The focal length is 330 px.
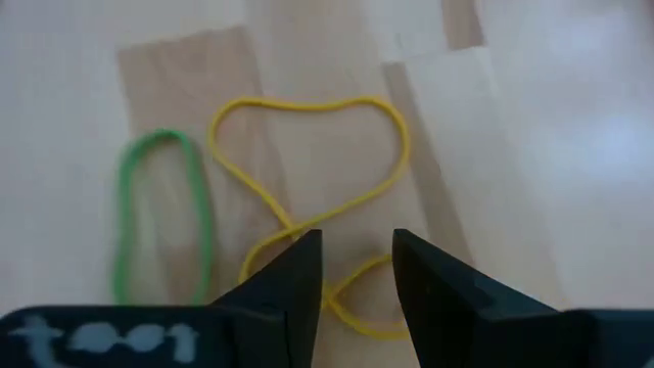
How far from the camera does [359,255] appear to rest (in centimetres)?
11.5

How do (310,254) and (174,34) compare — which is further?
(174,34)

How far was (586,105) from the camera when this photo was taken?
13.1 centimetres

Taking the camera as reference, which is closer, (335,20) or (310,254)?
(310,254)

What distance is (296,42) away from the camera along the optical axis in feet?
0.40

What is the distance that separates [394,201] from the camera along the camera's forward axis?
119 millimetres

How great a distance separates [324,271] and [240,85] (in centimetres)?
7.2

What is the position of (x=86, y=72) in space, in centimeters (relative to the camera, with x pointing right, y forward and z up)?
(-8.5, 11.5, 4.0)

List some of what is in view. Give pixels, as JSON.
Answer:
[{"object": "green band", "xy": [165, 219]}]

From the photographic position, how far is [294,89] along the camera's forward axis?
12.1 cm

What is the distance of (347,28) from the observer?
126mm

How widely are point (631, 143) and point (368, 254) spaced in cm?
11.5

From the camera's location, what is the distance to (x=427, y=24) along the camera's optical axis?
12.9 cm

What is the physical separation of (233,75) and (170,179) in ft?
0.14

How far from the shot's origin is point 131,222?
0.11 metres

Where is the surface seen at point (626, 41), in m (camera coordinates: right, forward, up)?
(0.124, 0.136, 0.061)

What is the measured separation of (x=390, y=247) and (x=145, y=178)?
0.287 ft
